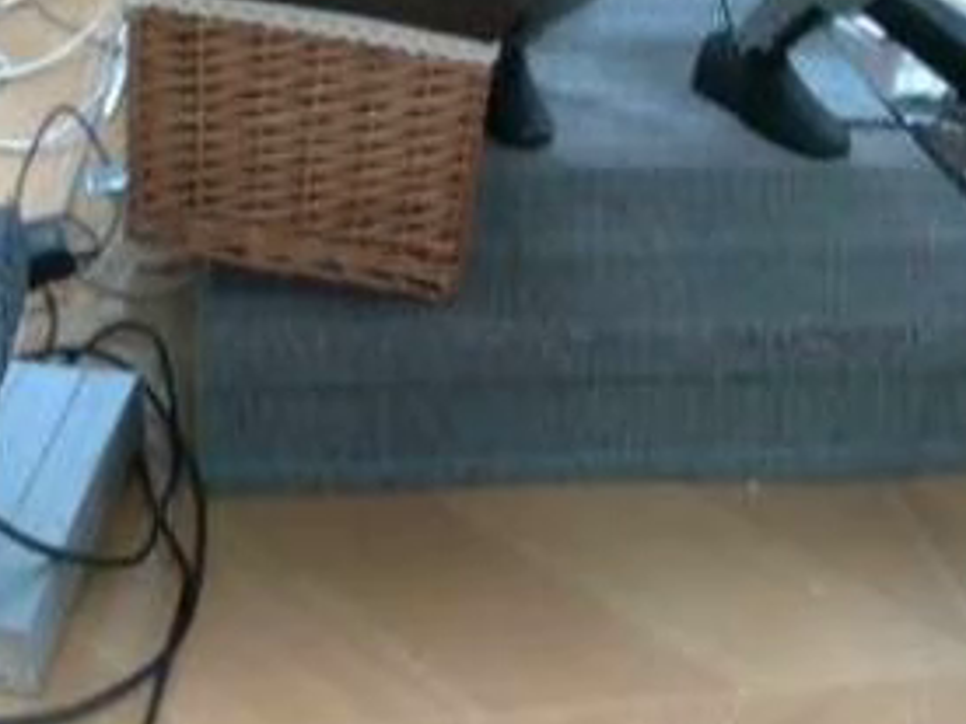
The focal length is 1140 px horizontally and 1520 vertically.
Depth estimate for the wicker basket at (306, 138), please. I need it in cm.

94.3

